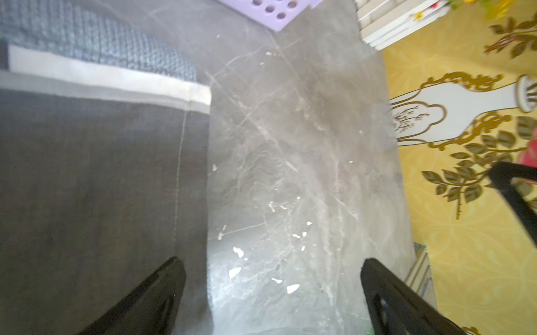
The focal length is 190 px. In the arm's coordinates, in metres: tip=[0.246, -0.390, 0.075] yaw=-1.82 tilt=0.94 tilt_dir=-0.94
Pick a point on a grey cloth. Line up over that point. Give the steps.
Grey cloth: pixel (51, 26)
Spot straight below the gripper: (215, 247)
Offset right in the image ≈ -0.100 m
Offset up in the image ≈ 0.118 m
Image right, in the arm's axes = (cos(yaw), sin(yaw)) = (cos(-1.82), sin(-1.82)) = (-0.247, -0.969)
Image up, in the arm's axes = (-sin(yaw), cos(yaw)) = (0.969, -0.247)
Move = offset right × image right + offset up × image up = -0.100 × (-0.247, -0.969) + 0.118 × (0.969, -0.247) = (0.139, 0.068) m
Target = tip + move = (0.246, -0.390) + (0.139, 0.068) = (0.385, -0.322) m
Length of the move = √(0.139² + 0.068²) = 0.155 m
Lined up before the move (within 0.02 m)? 0.155 ≥ 0.02, so no
